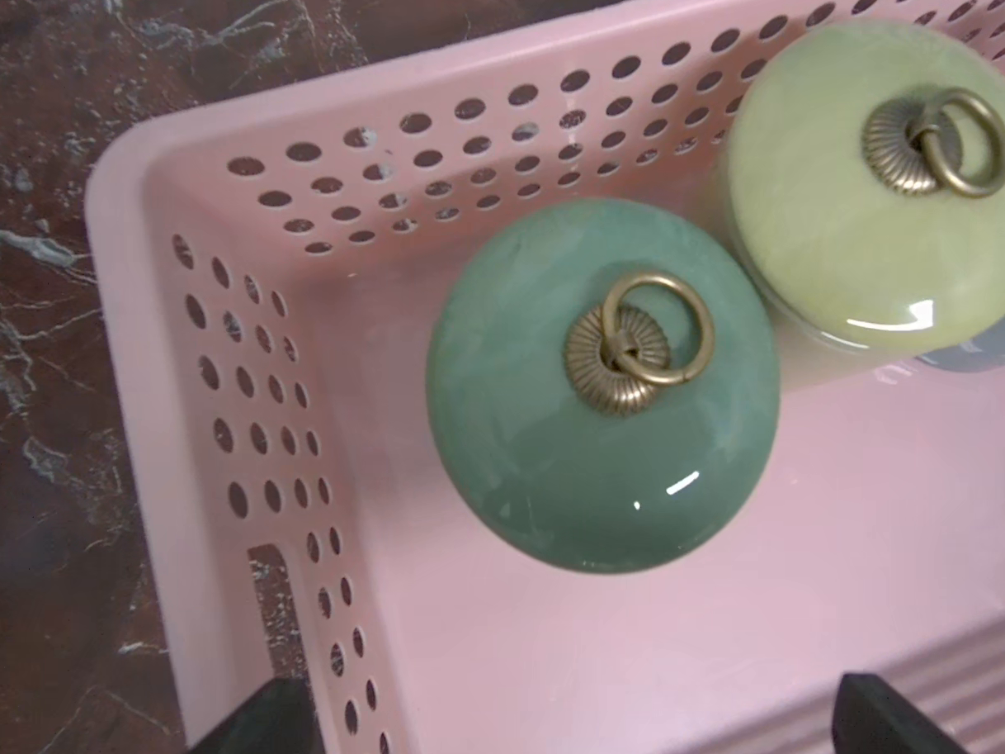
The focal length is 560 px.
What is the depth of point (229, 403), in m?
0.14
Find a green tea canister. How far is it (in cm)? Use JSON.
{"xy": [605, 441], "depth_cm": 11.2}
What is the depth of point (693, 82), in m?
0.17
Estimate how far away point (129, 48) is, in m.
0.22
